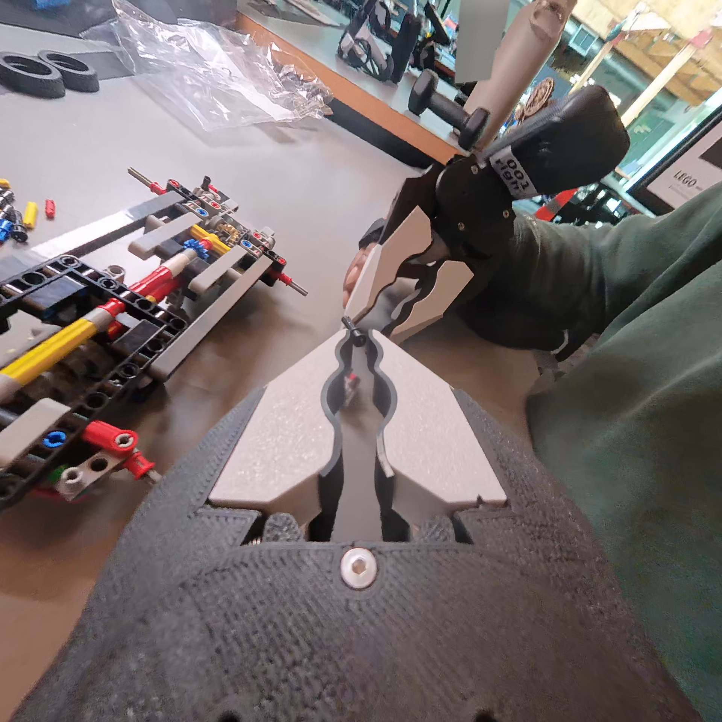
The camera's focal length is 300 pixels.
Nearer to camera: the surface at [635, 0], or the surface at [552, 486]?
surface at [552, 486]
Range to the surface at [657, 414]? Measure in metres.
0.199
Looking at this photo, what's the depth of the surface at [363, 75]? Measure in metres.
0.630
